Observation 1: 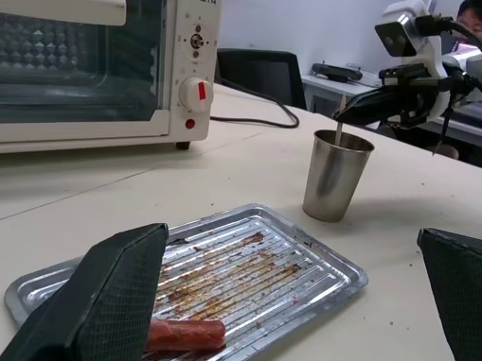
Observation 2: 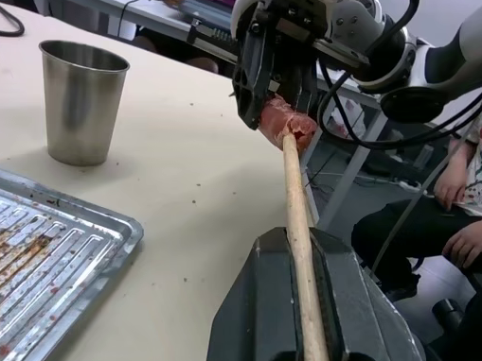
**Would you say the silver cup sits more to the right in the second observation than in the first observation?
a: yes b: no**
b

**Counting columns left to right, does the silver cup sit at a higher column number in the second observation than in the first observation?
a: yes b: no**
b

